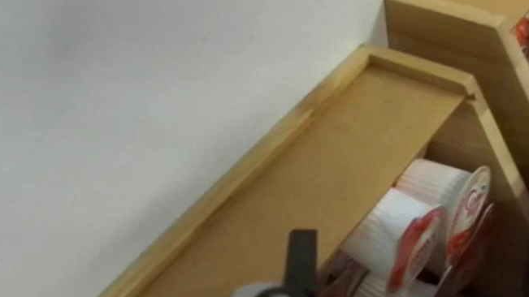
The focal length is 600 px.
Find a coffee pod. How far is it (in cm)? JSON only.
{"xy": [389, 243], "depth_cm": 18.0}
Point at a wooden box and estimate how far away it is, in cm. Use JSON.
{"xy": [396, 108], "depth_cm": 21.1}
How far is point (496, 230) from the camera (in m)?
0.248
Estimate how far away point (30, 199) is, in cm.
14.7
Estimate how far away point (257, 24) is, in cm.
18.4
